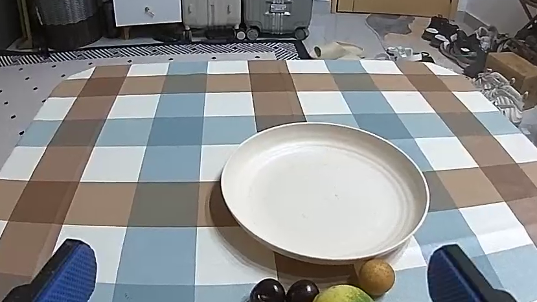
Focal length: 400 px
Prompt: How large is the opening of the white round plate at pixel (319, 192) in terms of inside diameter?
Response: 18.4 cm

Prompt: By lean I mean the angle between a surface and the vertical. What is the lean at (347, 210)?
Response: 88 deg

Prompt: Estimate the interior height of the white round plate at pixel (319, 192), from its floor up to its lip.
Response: 2.2 cm

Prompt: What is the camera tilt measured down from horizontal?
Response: 36 deg

